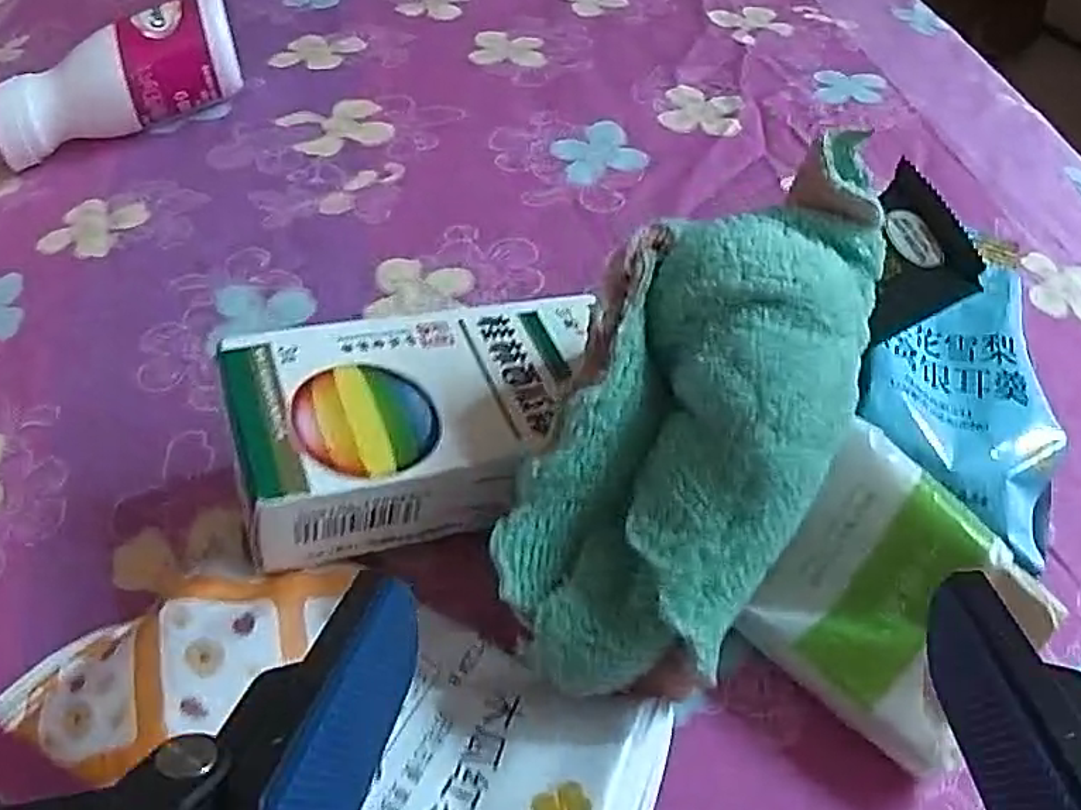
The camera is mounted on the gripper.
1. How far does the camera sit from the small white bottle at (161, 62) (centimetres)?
Somewhere near 28.7 cm.
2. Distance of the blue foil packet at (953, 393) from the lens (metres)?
0.236 m, roughly.
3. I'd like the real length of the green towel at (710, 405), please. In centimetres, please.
Roughly 13.1 cm.
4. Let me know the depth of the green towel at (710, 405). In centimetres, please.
Looks like 16.7 cm.
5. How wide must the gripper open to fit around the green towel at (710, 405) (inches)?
Looks like 2.1 in.
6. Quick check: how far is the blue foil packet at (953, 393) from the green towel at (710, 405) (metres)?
It's about 0.100 m.
